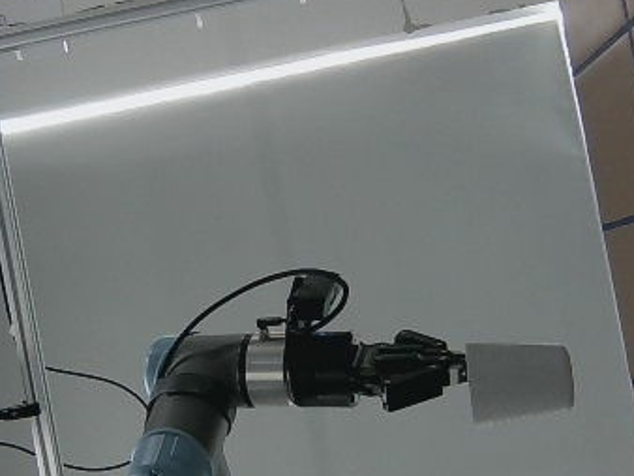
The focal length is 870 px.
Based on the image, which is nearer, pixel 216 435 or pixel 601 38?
pixel 216 435

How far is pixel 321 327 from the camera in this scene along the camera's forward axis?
87.0cm

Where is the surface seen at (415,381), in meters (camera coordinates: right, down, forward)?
(0.092, 0.135, 0.812)

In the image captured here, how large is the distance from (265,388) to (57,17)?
32.79 inches

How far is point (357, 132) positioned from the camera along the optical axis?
241.0cm

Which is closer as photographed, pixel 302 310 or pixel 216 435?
pixel 216 435

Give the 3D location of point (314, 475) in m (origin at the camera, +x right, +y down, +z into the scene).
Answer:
(-0.007, 0.649, 2.340)

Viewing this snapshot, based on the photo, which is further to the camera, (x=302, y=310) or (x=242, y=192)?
(x=242, y=192)

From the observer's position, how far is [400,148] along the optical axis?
2.40 meters

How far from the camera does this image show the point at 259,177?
2406 mm

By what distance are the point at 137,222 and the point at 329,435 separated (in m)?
0.79

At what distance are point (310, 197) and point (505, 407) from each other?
1.62 meters

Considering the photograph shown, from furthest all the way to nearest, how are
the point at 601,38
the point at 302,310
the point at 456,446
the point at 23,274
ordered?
the point at 456,446 → the point at 23,274 → the point at 601,38 → the point at 302,310

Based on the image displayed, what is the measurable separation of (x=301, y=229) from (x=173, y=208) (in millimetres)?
360

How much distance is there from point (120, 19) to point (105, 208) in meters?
1.08

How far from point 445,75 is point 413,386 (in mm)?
1727

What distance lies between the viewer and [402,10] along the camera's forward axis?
7.966ft

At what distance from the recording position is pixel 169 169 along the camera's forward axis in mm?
2413

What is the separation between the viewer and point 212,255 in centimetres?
239.4

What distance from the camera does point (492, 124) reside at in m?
2.40

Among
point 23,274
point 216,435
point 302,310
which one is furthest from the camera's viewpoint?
point 23,274

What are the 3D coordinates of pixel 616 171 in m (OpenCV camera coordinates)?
(0.429, -0.094, 1.283)

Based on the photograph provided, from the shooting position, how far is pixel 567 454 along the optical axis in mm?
2333
